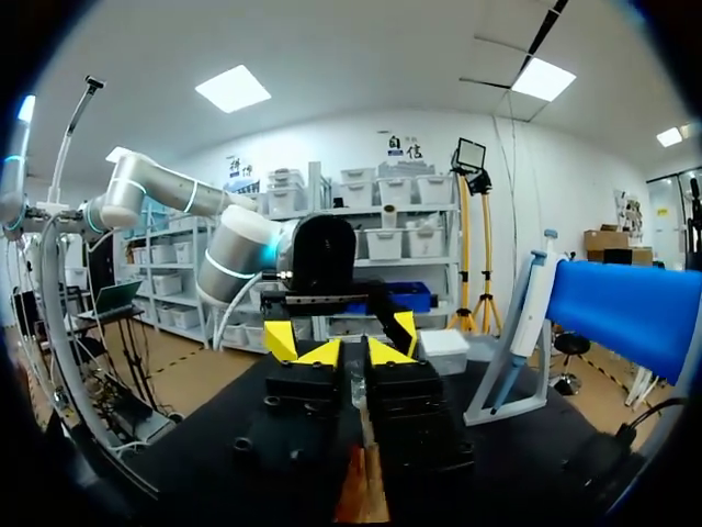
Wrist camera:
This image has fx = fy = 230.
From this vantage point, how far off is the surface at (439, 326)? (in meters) 2.118 meters
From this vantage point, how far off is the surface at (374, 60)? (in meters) 1.452 meters
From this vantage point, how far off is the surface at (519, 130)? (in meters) 2.039 meters
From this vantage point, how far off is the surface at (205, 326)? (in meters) 2.140 meters
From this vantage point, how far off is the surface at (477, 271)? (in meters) 2.141 meters
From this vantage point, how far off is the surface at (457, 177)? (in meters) 1.632 meters
